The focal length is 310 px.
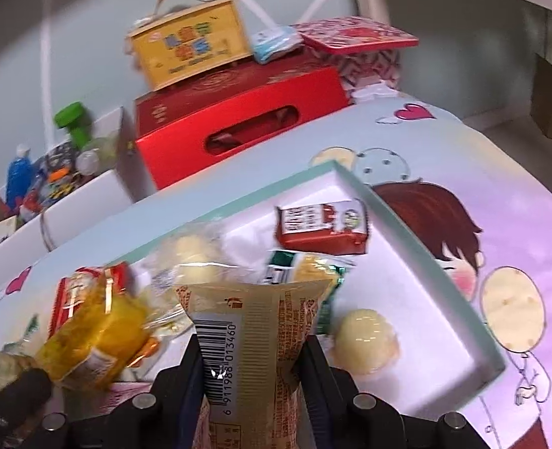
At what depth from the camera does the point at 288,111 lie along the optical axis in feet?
1.498

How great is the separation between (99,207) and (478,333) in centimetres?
45.5

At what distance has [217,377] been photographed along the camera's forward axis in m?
0.096

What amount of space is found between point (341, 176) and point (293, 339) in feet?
0.678

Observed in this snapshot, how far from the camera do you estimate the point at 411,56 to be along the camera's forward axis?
0.769m

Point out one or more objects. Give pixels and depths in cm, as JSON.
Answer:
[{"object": "snack tray", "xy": [436, 269], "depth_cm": 18.8}]

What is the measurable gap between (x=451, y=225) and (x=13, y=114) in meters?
0.811

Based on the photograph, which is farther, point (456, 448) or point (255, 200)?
point (255, 200)

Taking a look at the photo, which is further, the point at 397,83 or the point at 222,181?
the point at 397,83

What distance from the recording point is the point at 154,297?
0.641 feet

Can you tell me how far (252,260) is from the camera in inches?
10.26

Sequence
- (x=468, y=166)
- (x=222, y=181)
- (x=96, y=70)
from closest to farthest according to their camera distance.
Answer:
(x=468, y=166) → (x=222, y=181) → (x=96, y=70)

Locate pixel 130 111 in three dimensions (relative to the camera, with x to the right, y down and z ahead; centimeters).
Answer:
(-31.6, -26.1, 60.5)

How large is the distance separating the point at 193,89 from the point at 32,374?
50.6 centimetres

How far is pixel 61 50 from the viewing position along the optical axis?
455 mm

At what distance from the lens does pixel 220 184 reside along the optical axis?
0.355 metres

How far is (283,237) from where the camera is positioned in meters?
0.239

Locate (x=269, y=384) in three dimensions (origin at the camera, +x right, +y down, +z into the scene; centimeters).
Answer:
(-0.2, 5.5, 9.7)
